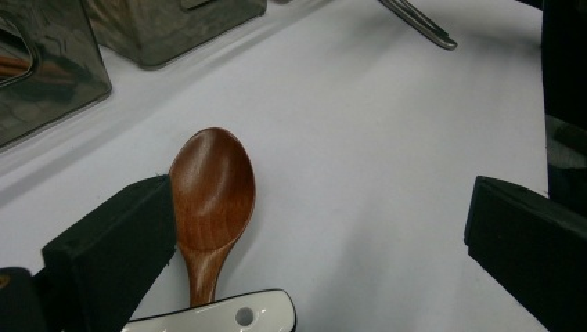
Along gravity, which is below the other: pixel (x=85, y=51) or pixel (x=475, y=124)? Pixel (x=475, y=124)
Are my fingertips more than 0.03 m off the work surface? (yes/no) Yes
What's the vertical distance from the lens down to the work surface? About 0.134 m
